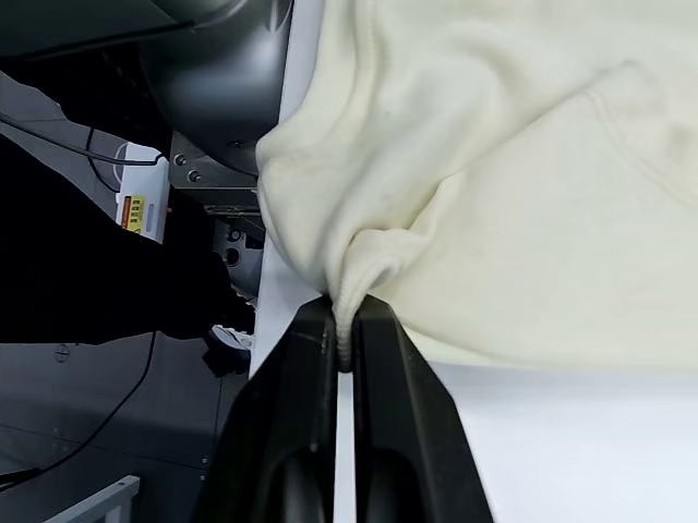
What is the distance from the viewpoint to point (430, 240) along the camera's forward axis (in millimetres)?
107

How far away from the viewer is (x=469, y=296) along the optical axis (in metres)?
0.107

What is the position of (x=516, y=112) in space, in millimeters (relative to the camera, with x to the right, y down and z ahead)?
(61, -60, 120)

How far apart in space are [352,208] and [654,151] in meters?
0.108

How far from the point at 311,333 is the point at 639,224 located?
0.118m

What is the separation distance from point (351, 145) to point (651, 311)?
116 mm

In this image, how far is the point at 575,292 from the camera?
0.110 metres

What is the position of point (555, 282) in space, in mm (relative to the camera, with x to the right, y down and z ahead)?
(68, 1, 110)

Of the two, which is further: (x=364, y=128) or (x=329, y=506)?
(x=364, y=128)

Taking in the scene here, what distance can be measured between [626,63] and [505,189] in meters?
0.070

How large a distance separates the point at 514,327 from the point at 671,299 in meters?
0.054

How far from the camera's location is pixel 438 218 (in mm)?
110

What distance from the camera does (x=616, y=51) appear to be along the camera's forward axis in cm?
12.1

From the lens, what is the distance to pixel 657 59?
11.9 centimetres

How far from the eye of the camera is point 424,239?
0.347ft

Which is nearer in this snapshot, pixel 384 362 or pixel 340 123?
pixel 384 362

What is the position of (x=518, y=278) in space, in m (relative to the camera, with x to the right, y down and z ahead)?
(0.056, 0.000, 0.109)

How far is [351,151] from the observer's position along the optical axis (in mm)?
119

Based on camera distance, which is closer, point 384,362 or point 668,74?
point 384,362

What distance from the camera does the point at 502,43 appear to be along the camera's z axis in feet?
0.403

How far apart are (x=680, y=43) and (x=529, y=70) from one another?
0.061 metres
